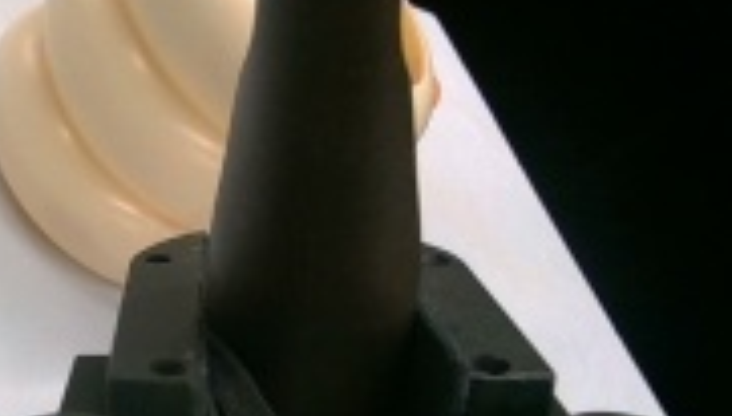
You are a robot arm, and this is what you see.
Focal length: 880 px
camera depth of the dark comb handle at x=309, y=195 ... 83 millimetres
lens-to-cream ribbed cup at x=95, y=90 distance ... 214 millimetres
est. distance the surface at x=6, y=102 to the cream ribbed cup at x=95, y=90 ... 36 millimetres
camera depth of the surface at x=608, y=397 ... 505 millimetres
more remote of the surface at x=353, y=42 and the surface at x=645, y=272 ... The surface at x=645, y=272
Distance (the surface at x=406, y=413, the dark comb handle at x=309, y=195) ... 26 millimetres
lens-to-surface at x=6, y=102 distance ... 233 millimetres
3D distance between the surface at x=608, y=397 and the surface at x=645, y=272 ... 767 millimetres
